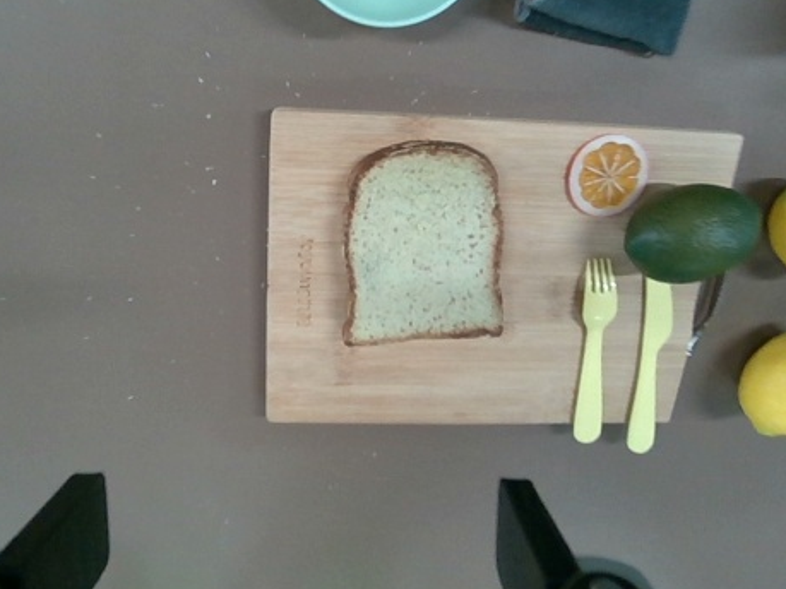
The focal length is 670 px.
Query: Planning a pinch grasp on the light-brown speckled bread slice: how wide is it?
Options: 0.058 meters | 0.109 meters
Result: 0.109 meters
